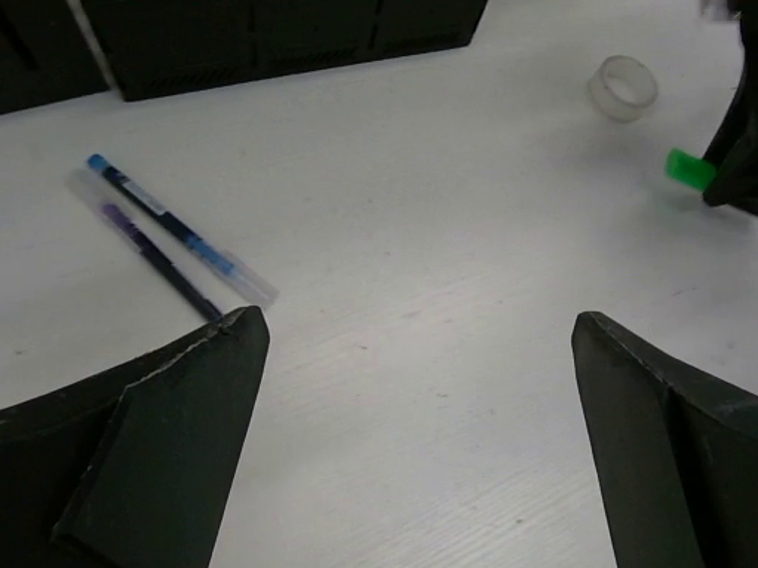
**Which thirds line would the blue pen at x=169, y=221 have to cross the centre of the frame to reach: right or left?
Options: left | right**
right

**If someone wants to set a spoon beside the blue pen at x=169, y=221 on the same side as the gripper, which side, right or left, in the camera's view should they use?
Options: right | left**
right

